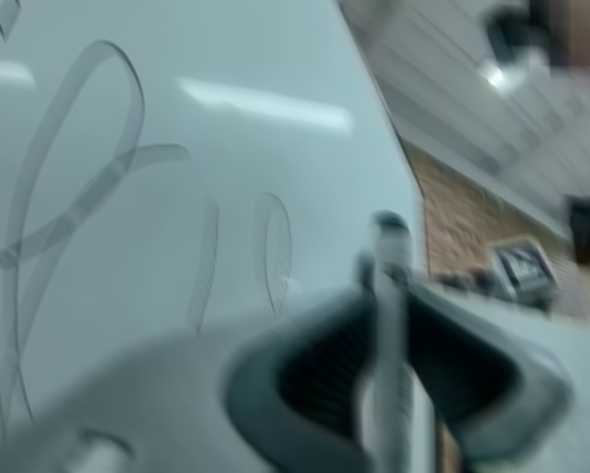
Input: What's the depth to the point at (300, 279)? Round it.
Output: 21 cm
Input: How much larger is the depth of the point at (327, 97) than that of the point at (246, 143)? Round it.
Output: 11 cm
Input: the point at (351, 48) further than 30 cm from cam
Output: Yes
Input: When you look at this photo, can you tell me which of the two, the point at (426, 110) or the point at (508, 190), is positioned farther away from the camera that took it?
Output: The point at (508, 190)
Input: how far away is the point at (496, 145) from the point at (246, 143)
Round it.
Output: 244 cm
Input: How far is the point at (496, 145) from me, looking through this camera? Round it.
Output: 169 cm
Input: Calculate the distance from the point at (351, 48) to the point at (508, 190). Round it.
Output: 254 cm
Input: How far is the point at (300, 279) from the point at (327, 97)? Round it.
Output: 21 cm
